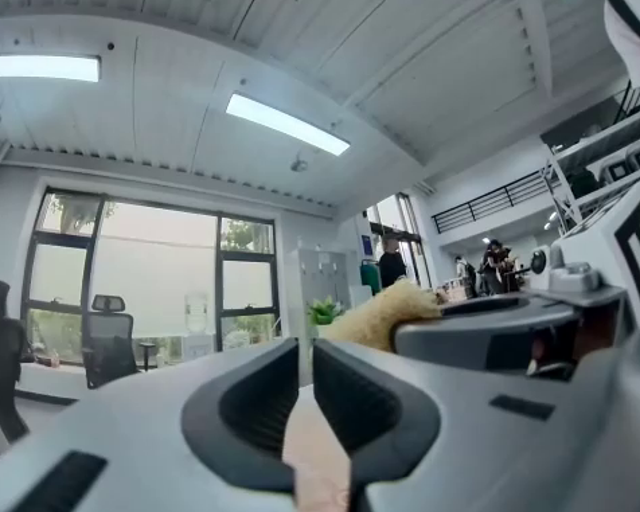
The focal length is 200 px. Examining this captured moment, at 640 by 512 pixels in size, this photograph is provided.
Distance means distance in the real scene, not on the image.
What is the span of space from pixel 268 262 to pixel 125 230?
7.051 ft

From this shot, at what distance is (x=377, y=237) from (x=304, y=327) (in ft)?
12.31

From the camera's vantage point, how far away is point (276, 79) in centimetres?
123.2

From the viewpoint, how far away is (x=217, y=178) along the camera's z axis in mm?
2559

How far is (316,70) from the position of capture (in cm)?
131.5

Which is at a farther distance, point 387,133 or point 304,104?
point 387,133

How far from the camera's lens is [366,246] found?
4553 millimetres

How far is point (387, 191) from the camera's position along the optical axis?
3.13 metres

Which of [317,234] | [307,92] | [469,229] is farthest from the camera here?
[469,229]

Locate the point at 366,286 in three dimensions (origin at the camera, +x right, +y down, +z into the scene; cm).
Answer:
(77.9, 52.4, 336.2)

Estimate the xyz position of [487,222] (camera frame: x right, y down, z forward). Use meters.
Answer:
(6.383, -1.174, 6.452)

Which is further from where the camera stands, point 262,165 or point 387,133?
point 262,165

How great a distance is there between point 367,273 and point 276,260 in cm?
170.4

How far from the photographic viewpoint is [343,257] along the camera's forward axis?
330.3 cm

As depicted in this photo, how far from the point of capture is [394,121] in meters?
1.97

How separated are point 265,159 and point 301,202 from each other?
1.25 meters

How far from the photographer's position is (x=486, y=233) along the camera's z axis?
265.11 inches

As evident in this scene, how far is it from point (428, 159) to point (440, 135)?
1.245ft

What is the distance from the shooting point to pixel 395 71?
1.36 metres

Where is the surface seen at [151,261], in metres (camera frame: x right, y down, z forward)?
(-2.224, 0.106, 2.198)

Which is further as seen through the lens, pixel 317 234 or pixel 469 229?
pixel 469 229

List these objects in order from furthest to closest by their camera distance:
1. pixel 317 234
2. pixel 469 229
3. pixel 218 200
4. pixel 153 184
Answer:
pixel 469 229 → pixel 317 234 → pixel 218 200 → pixel 153 184

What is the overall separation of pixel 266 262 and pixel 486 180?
8.43 meters
